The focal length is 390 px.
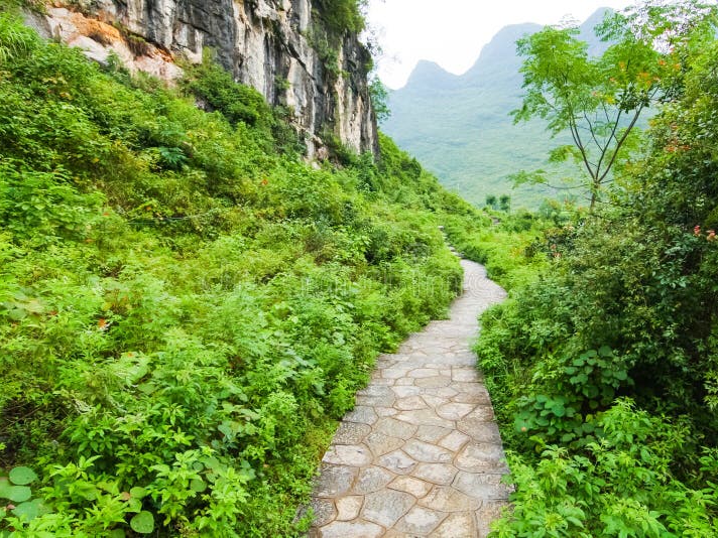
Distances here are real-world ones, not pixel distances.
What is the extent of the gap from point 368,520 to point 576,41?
580 inches

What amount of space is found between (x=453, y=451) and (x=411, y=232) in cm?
1049

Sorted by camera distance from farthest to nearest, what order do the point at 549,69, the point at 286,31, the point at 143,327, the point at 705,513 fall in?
the point at 286,31
the point at 549,69
the point at 143,327
the point at 705,513

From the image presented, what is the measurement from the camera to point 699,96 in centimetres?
387

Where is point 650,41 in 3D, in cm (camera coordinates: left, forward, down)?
(-823, 1108, -642)

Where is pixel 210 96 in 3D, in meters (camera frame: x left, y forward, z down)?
(4.95, 12.86, -5.75)

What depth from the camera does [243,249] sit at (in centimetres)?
748

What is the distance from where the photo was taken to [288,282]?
638 cm

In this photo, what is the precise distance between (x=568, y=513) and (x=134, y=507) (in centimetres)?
277

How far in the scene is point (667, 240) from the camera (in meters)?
3.92

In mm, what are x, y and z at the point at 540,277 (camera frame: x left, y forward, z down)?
(-3120, 6749, 146)

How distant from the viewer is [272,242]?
8203 mm

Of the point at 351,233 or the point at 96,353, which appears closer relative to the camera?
the point at 96,353

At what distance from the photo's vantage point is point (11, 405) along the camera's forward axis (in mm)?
2795

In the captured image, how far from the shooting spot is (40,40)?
827 centimetres

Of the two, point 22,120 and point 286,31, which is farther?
point 286,31

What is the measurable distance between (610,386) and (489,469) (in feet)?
5.06

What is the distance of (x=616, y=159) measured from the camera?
12.8m

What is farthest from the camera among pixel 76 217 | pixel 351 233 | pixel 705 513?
pixel 351 233

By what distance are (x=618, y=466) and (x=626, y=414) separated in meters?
0.57

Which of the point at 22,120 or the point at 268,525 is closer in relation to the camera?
the point at 268,525

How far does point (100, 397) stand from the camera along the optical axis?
2.76 m

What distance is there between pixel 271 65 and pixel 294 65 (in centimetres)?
183
